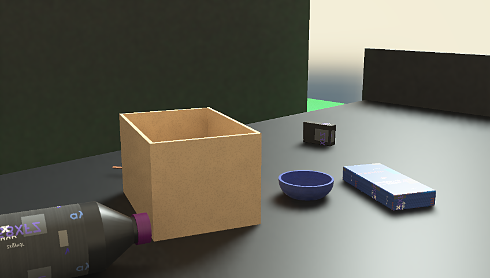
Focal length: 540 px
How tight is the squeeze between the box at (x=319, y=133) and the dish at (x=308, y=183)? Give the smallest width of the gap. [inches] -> 9.3 inches
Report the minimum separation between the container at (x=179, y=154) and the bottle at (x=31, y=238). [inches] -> 1.1 inches
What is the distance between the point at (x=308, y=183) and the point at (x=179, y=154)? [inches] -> 9.7 inches
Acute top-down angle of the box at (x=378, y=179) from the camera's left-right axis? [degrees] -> 72°
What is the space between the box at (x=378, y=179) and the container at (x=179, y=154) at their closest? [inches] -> 6.7 inches
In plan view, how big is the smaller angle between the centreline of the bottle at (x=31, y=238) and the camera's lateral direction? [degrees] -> 26°
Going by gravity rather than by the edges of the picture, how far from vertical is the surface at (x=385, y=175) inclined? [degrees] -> 90°
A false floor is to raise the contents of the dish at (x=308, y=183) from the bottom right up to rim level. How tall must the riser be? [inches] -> 0.8 inches
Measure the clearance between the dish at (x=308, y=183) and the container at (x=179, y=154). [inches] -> 2.4 inches
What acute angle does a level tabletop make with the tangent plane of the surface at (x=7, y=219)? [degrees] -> 9°
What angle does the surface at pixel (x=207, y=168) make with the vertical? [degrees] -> 0°
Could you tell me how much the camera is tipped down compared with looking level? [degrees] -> 13°
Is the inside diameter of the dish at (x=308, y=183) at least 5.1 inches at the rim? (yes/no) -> no
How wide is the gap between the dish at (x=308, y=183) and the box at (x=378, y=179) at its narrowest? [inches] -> 1.6 inches
